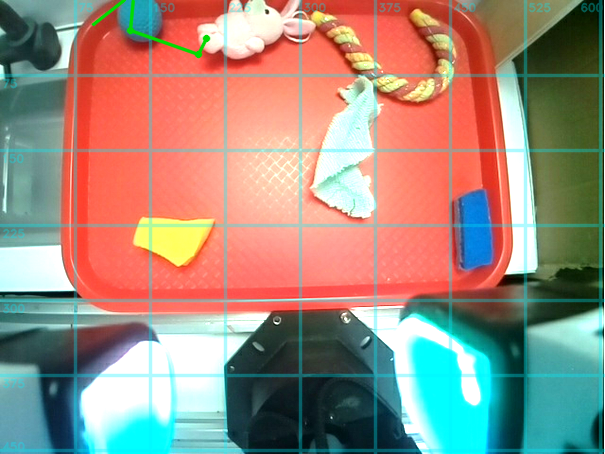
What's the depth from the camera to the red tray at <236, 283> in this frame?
27.4 cm or so.
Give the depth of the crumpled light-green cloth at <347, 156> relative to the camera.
23.8 cm.
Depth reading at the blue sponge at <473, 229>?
Roughly 26.4 cm from the viewpoint.
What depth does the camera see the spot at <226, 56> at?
Its depth is about 28.3 cm.
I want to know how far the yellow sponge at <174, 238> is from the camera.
Looks like 25.6 cm.
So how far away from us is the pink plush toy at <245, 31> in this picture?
Approximately 25.7 cm.
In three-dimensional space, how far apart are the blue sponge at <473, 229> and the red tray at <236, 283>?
Approximately 21.1 cm.
